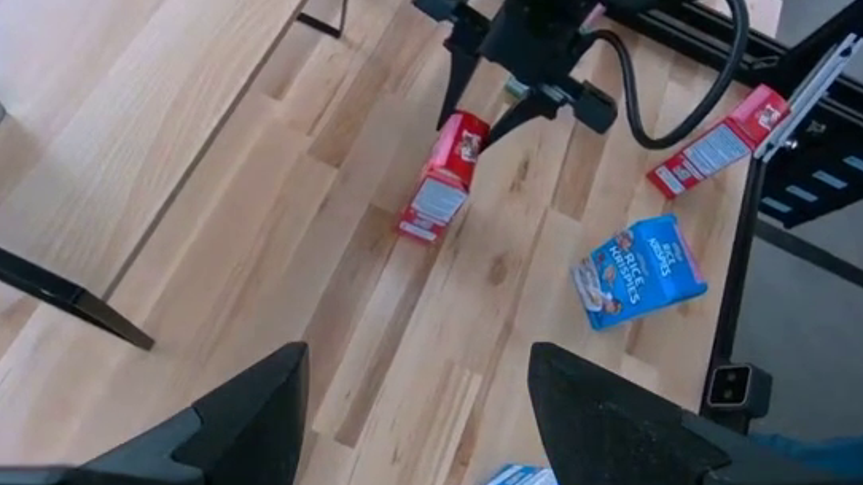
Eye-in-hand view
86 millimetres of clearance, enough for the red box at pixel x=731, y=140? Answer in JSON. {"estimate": true}
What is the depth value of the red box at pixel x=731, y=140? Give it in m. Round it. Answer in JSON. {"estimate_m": 0.51}
